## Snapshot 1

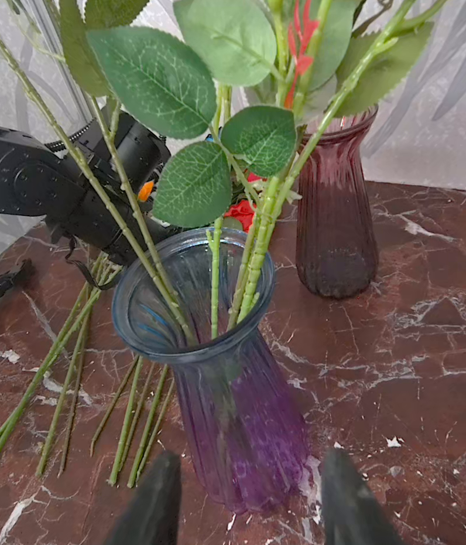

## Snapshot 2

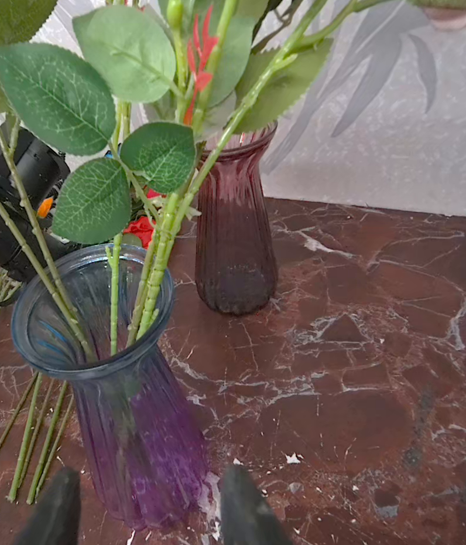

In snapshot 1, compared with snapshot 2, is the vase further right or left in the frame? right
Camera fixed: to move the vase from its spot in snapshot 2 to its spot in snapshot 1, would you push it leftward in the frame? no
